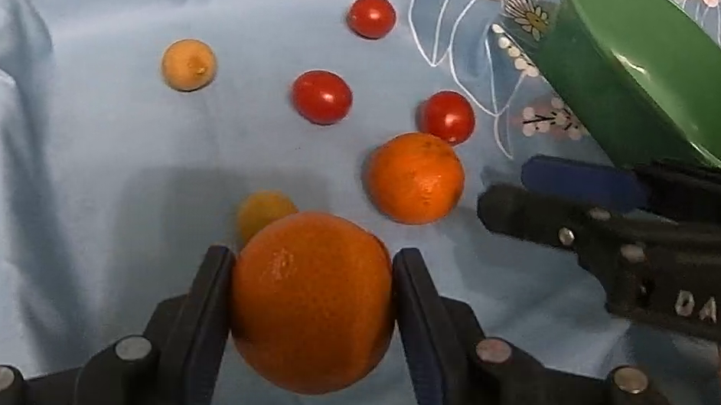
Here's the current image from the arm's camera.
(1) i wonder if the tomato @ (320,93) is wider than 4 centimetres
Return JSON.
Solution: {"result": false}
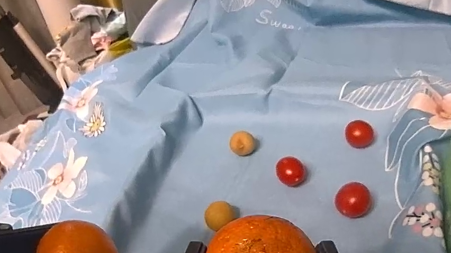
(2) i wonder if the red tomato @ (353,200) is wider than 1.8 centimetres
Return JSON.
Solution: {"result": true}
